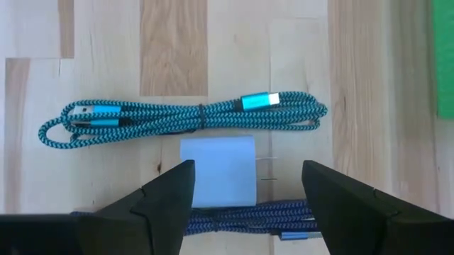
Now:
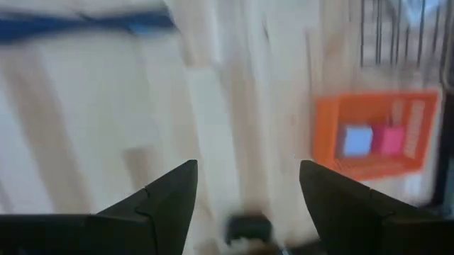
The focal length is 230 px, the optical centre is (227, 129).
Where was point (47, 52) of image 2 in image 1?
out of view
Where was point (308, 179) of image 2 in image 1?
on the gripper
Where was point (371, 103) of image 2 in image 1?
out of view
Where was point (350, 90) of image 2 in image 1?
out of view
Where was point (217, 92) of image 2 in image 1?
out of view
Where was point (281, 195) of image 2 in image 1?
out of view
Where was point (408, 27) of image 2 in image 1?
out of view
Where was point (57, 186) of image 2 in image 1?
out of view
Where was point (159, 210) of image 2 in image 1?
on the gripper
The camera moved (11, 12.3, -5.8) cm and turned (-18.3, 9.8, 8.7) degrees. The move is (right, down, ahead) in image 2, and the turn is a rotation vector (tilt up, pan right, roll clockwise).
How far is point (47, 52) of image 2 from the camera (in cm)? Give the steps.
Same point in image 1: out of view, so can't triangulate
Depth by eye ≈ 22.3 cm
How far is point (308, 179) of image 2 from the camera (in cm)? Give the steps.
Same point in image 1: it moves with the camera, so can't triangulate
Depth by eye ≈ 9.8 cm
